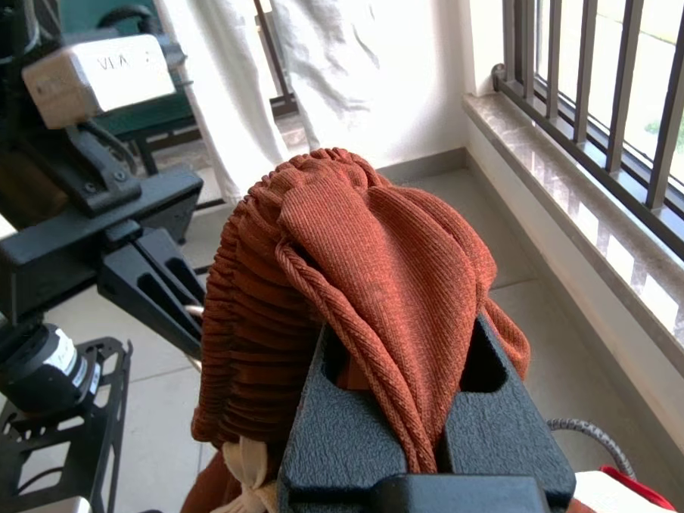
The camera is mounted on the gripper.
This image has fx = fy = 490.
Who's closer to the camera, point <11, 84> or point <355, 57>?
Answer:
Of point <355, 57> and point <11, 84>, the one nearer the lens is point <11, 84>.
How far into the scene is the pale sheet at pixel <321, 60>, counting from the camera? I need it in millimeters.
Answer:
Measured from the camera, the pale sheet at pixel <321, 60> is 891 millimeters away.
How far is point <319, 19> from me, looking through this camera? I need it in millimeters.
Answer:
Point <319, 19> has a depth from the camera of 844 millimeters.
